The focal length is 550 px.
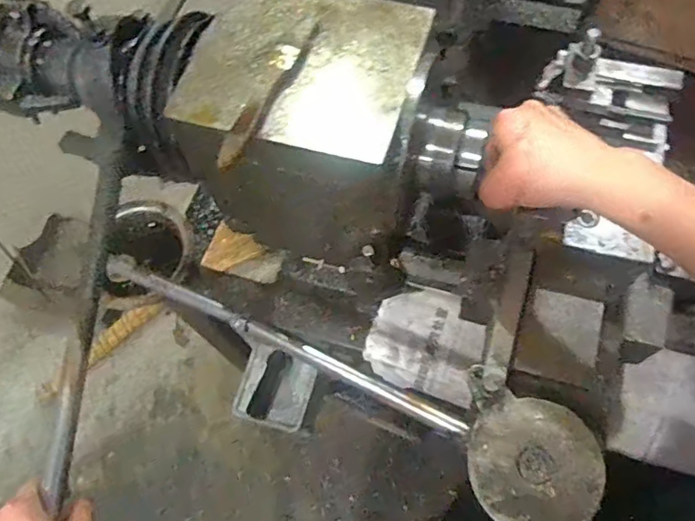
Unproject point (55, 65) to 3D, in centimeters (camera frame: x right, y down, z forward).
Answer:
(-27.6, -18.5, 54.4)

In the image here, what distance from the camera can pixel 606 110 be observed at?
47.6cm

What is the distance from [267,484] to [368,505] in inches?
9.63

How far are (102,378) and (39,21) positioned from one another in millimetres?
1067

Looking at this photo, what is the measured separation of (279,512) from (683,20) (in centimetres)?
123.0

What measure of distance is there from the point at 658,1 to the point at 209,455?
49.99 inches

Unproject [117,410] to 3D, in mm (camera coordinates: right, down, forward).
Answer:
(-571, 372, 1414)

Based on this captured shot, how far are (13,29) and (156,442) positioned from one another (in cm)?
105.0

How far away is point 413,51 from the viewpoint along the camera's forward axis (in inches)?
17.25

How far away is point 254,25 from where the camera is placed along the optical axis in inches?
17.92

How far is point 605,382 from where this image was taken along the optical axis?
0.463 metres

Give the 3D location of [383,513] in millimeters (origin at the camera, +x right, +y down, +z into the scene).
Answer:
(83, 575, 1254)

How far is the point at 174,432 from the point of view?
1361mm

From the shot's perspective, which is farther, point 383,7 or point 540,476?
point 383,7

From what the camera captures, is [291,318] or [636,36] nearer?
[636,36]

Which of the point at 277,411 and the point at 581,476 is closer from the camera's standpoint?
the point at 581,476

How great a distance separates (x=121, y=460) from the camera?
52.61 inches

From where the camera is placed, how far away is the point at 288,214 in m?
0.669

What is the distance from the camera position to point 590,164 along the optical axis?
14.32 inches

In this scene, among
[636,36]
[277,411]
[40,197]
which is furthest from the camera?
[40,197]

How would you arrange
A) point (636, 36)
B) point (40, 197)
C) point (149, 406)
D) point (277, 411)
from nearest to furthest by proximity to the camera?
1. point (636, 36)
2. point (277, 411)
3. point (149, 406)
4. point (40, 197)

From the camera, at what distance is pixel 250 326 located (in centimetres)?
51.1

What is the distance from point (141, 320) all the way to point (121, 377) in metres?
0.148
